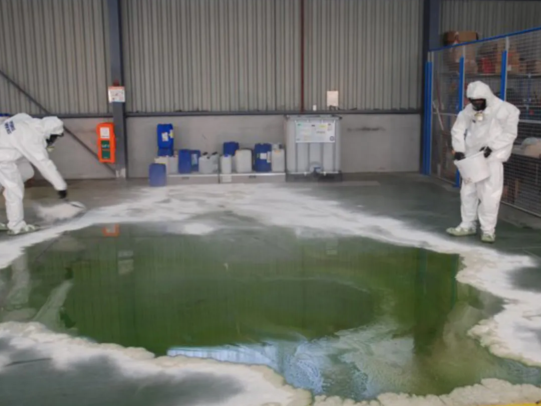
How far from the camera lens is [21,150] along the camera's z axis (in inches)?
294

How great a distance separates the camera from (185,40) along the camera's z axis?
12.4 m

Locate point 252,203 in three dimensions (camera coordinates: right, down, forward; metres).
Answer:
(-0.29, 0.00, 9.94)

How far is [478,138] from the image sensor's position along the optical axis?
720 cm

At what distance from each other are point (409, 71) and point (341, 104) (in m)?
1.64

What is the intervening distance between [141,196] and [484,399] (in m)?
7.90

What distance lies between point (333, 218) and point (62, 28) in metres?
7.18

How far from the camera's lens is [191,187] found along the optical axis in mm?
11559

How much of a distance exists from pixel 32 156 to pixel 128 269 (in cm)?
211

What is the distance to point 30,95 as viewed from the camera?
1225cm

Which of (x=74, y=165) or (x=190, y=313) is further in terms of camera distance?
(x=74, y=165)

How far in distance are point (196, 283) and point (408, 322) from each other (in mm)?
2135

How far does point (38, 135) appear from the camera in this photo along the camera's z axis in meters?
7.48

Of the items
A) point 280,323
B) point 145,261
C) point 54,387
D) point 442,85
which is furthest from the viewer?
point 442,85

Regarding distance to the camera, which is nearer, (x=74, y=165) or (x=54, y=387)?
(x=54, y=387)

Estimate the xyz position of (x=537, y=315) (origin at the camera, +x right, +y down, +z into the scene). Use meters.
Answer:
(2.25, 0.95, 5.08)

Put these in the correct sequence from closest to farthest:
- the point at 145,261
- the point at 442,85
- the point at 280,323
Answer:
1. the point at 280,323
2. the point at 145,261
3. the point at 442,85

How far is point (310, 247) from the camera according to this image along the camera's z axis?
7.21 metres

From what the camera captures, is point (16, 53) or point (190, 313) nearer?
point (190, 313)

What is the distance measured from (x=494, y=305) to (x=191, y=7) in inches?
363

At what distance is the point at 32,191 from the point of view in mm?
11231

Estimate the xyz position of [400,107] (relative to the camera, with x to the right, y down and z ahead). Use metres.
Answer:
(2.84, -2.08, 13.10)

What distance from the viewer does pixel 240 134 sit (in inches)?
504
